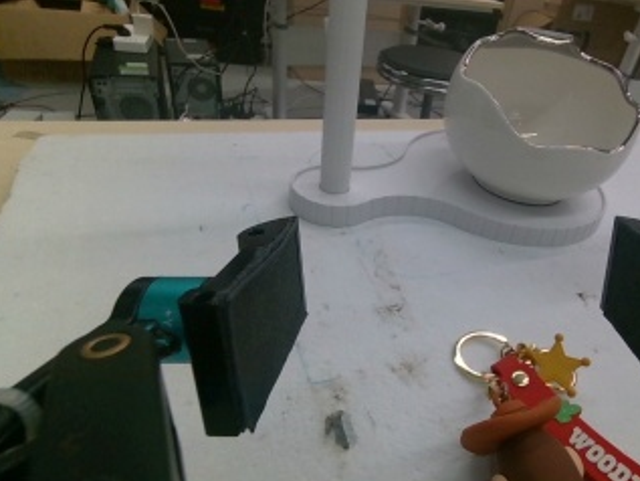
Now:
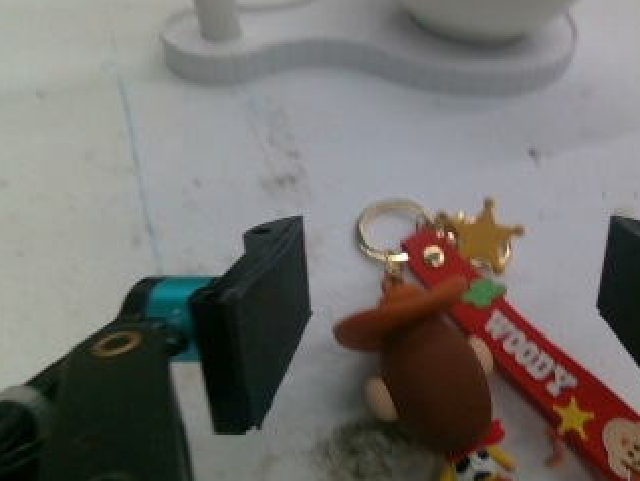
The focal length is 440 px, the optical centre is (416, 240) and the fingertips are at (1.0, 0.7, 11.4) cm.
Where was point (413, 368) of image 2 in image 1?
[529, 467]
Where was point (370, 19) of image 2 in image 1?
[444, 180]
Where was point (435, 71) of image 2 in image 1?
[498, 225]
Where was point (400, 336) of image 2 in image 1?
[514, 442]
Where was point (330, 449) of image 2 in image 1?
out of view
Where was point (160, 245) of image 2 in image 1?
[305, 357]
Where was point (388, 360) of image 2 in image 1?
[506, 462]
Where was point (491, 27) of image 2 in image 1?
[538, 190]
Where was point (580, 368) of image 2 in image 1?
out of view
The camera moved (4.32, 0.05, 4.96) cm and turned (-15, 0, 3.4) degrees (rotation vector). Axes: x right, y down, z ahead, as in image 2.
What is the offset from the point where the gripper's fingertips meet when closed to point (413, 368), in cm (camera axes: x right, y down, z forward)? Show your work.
Same point in image 1: (529, 467)
Lens distortion: small
Corrected for the turn = (529, 467) rotated by (15, 0, -3.4) degrees = (528, 330)
Disparity in x = 528 - 413 = 115 px
Pixels from centre = 528 - 416 = 112 px
Depth = (focal length × move right - pixels from centre × move ahead) / disparity = (440 × 4.32 - 112 × 4.96) / 115 = (1900.8 - 555.52) / 115 = 1345.28 / 115 = 11.7 cm
Right of the camera = (x - centre x) × depth / focal length = (413 - 416) × 11.7 / 440 = -0.1 cm
Down from the camera = (y - centre y) × depth / focal length = (368 - 240) × 11.7 / 440 = 3.4 cm
From the fingertips = (right, down, depth) - fingertips = (-0.1, 3.4, 11.7) - (1.0, 0.7, 11.4) = (-1.1, 2.7, 0.3) cm
Would closing now pinch that exact spot? no
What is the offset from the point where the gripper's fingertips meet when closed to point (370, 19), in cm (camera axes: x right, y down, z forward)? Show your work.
Same point in image 1: (444, 180)
Lens distortion: small
Corrected for the turn = (444, 180) rotated by (15, 0, -3.4) degrees = (439, 54)
Disparity in x = 439 - 370 = 69 px
Pixels from centre = 439 - 416 = 23 px
Depth = (focal length × move right - pixels from centre × move ahead) / disparity = (440 × 4.32 - 23 × 4.96) / 69 = (1900.8 - 114.08) / 69 = 1786.72 / 69 = 25.9 cm
Right of the camera = (x - centre x) × depth / focal length = (370 - 416) × 25.9 / 440 = -2.7 cm
Down from the camera = (y - centre y) × depth / focal length = (19 - 240) × 25.9 / 440 = -13.0 cm
From the fingertips = (right, down, depth) - fingertips = (-2.7, -13.0, 25.9) - (1.0, 0.7, 11.4) = (-3.7, -13.7, 14.5) cm
Would closing now pinch that exact spot? no
